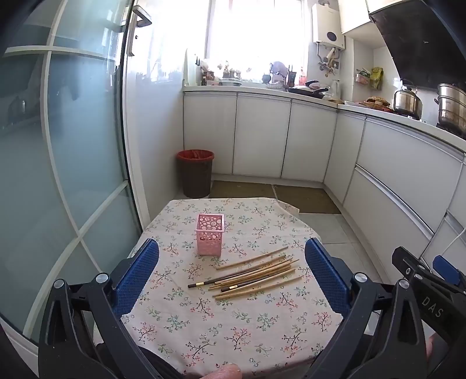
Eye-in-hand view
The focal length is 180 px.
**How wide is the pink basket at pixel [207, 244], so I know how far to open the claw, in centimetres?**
6.8

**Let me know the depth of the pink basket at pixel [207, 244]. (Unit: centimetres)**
47.7

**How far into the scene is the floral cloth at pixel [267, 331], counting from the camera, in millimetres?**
300

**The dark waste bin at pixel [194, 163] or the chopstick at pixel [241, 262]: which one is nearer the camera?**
chopstick

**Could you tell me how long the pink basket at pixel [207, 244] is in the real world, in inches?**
4.8

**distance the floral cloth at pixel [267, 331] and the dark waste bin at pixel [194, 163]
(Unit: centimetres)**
101.6

